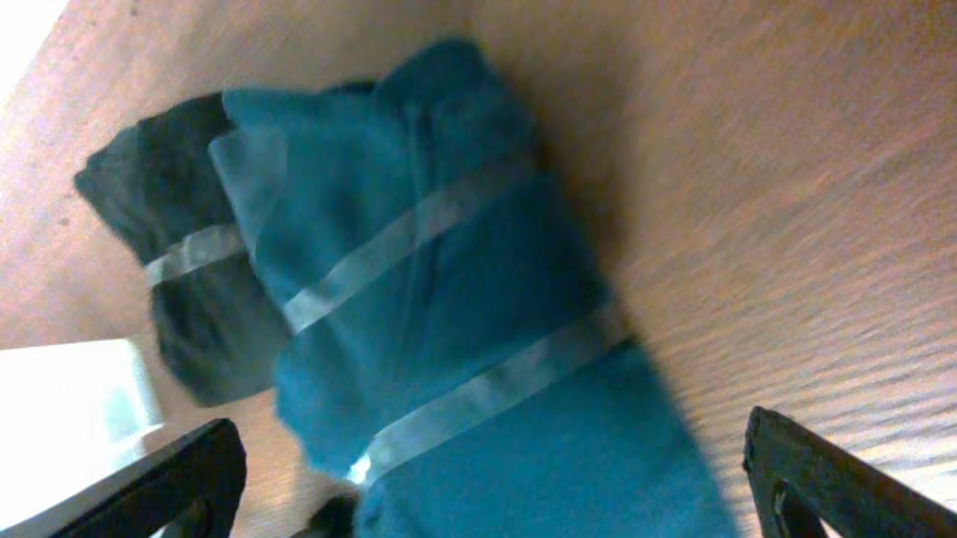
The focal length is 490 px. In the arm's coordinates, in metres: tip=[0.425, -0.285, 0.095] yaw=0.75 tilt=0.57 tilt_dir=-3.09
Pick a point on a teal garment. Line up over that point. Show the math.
Teal garment: at (579, 465)
Where the gripper would land: (574, 356)
Error right in the picture ≈ 0.003 m
Error up in the picture ≈ -0.036 m
Picture right, in the arm's axes = (cos(yaw), sin(yaw)) = (cos(0.75), sin(0.75)) = (0.732, 0.682)
Picture up, in the arm's axes = (-sin(yaw), cos(yaw)) = (-0.682, 0.732)
Move = error right × picture right + error up × picture up = 0.003 × (0.732, 0.682) + (-0.036) × (-0.682, 0.732) = (0.027, -0.024) m
Target = tip + move = (0.425, -0.285) + (0.027, -0.024) = (0.452, -0.309) m
Distance to move = √(0.027² + (-0.024)²) = 0.036 m
Lined up to begin with (within 0.02 m)? 0.036 ≥ 0.02, so no
